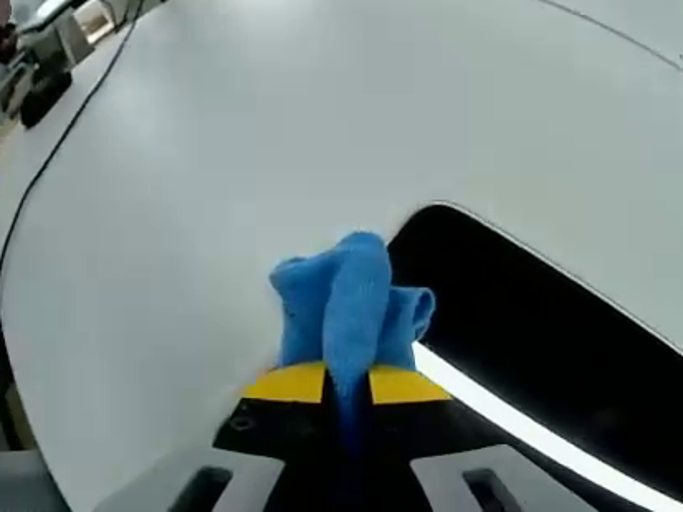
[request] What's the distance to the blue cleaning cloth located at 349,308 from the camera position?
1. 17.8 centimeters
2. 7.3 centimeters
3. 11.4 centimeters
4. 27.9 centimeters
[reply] 3
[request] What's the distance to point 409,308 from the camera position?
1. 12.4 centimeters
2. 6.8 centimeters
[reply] 1
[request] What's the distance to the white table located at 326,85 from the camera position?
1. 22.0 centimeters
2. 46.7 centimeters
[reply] 1
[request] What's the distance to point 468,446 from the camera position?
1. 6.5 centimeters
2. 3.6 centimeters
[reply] 1
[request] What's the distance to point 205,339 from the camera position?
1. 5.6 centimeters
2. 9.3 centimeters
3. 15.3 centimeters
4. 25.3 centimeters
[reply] 3
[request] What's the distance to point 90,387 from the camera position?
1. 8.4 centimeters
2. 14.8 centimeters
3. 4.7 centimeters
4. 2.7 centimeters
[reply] 2
